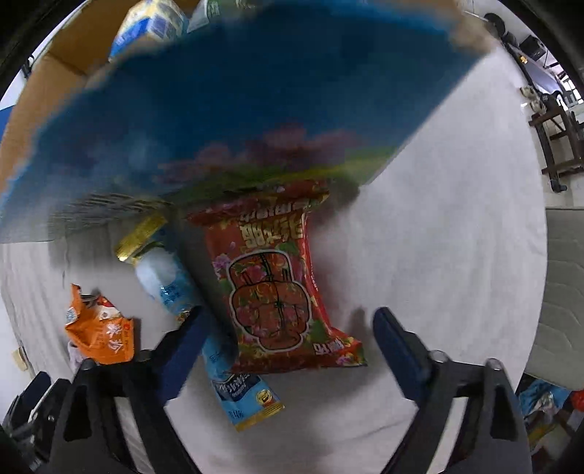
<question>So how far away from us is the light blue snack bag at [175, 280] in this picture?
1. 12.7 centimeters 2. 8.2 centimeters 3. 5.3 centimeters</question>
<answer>1. 12.7 centimeters</answer>
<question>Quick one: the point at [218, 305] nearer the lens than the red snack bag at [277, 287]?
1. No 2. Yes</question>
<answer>1. No</answer>
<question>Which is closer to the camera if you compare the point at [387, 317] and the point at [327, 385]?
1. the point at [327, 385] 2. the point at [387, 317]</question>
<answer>2. the point at [387, 317]</answer>
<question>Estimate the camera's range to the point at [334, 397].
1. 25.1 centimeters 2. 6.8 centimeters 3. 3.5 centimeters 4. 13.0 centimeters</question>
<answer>4. 13.0 centimeters</answer>
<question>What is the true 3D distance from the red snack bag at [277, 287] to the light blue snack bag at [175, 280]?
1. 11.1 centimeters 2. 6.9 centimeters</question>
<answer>2. 6.9 centimeters</answer>
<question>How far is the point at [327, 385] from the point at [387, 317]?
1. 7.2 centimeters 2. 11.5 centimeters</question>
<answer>1. 7.2 centimeters</answer>
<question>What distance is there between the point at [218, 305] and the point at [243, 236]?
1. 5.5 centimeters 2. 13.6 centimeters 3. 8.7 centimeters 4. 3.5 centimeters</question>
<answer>1. 5.5 centimeters</answer>
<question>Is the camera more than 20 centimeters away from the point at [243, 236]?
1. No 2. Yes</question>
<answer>1. No</answer>
